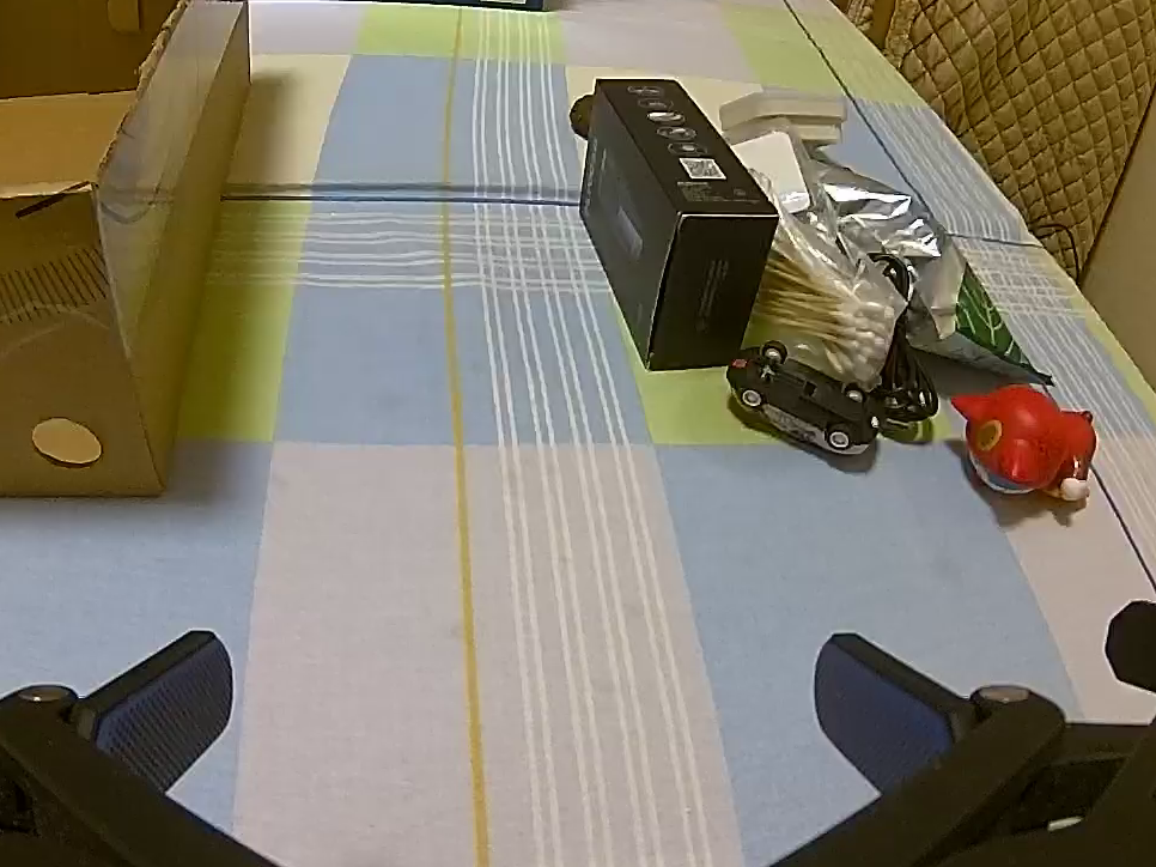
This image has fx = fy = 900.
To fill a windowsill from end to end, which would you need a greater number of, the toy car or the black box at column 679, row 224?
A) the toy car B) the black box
A
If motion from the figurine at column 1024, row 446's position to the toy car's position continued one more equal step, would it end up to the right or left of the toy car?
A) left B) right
A
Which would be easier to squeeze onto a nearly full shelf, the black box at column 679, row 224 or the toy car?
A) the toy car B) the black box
A
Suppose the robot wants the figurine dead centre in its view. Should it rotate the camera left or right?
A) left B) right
B
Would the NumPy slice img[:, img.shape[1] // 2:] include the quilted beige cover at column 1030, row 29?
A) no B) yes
B
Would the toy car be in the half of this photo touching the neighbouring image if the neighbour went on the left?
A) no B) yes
A
